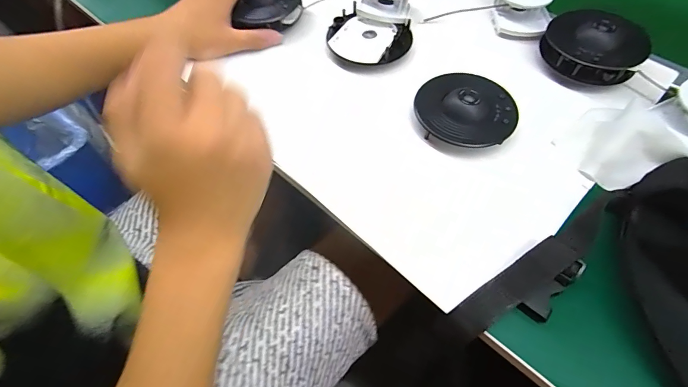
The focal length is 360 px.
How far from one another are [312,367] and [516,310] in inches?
8.45

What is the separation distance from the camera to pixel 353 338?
396mm

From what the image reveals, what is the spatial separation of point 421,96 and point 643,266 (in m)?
0.238

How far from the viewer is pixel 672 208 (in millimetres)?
275

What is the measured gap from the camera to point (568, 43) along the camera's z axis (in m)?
0.371

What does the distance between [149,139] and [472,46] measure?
41.2 cm

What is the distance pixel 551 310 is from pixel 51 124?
0.721 meters

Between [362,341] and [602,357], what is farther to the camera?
[362,341]

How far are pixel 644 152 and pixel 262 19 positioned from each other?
1.321 feet

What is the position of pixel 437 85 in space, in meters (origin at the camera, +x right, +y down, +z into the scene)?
(0.096, -0.111, 0.365)

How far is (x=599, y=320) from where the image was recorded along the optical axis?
24.8 cm

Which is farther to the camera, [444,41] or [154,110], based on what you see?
[444,41]

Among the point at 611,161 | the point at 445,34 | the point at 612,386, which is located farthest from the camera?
the point at 445,34

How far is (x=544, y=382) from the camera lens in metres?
0.236

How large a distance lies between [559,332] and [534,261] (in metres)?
0.050

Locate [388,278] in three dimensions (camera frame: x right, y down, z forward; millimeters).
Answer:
(67, 126, 530)

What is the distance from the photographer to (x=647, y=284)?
280 mm

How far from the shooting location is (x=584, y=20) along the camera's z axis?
373 mm

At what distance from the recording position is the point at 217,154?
215mm

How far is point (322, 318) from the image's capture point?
37.5 centimetres

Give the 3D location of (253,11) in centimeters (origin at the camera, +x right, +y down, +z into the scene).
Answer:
(-10.3, -20.9, 40.8)

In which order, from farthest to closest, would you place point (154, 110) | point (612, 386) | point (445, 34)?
point (445, 34), point (612, 386), point (154, 110)

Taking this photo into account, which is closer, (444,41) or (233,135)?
(233,135)
